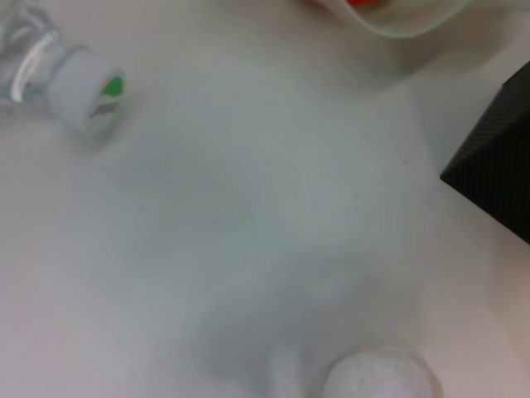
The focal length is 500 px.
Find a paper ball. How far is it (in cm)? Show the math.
Location: (381, 378)
Edges: (327, 373), (434, 373)
Apparent size = 434 − 327 = 107 px
Real size ≈ 5.0 cm
Depth = focal length × real size ÷ apparent size = 500 × 5.0 ÷ 107 = 23.4 cm
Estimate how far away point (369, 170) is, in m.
0.257
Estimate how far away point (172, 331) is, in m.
0.223
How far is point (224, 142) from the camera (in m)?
0.252
